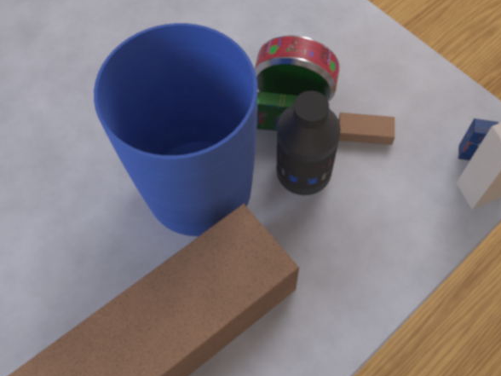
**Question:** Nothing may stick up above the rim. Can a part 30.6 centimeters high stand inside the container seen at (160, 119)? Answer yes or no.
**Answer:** no

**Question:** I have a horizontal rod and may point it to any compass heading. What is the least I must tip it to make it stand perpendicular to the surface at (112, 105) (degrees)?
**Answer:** 2

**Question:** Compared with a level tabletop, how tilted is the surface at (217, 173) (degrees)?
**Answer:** 88

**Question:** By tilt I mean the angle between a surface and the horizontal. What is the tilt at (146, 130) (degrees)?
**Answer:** 87

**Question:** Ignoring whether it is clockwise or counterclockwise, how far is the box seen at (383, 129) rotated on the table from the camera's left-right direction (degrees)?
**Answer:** 6

